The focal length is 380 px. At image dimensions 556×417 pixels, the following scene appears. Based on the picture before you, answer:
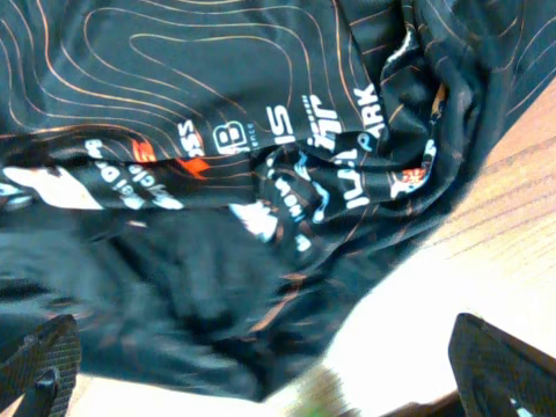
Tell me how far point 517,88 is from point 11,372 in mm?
282

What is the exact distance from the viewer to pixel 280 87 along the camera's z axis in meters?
0.235

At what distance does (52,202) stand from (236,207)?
126 mm

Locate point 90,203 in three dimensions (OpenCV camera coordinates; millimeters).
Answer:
(-127, -4, 249)

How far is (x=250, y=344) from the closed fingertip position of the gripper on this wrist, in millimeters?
211

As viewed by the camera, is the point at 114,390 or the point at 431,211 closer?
the point at 431,211

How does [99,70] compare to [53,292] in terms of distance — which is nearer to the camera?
[99,70]

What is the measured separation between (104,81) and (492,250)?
0.294 meters

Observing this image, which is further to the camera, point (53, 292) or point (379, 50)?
point (53, 292)

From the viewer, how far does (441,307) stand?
29.6 cm

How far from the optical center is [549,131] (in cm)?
26.1

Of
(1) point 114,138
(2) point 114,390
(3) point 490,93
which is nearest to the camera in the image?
(3) point 490,93

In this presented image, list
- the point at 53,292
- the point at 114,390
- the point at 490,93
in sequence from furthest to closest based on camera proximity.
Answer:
the point at 114,390 > the point at 53,292 > the point at 490,93

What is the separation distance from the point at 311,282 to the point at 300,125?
115 millimetres

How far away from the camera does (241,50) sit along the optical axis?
0.754ft

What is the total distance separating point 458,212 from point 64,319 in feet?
0.855

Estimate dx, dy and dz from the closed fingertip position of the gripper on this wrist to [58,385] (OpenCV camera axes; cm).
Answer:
(-4.7, 0.7, -1.0)

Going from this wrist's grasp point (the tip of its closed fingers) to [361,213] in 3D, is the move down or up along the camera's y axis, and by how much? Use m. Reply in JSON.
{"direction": "up", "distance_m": 0.031}

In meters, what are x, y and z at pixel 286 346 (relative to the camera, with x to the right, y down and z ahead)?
(0.007, 0.109, 0.296)

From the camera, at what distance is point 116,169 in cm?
24.1

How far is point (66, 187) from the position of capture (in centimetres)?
24.4

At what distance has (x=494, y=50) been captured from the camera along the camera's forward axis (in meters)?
0.213

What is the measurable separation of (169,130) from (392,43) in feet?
0.485

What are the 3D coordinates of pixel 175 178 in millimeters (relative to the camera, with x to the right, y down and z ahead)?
(-67, -19, 244)

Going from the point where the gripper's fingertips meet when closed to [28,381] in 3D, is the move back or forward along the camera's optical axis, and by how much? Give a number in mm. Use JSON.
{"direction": "back", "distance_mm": 21}

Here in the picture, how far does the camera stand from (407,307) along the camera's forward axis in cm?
29.4

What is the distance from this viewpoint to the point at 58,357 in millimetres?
84
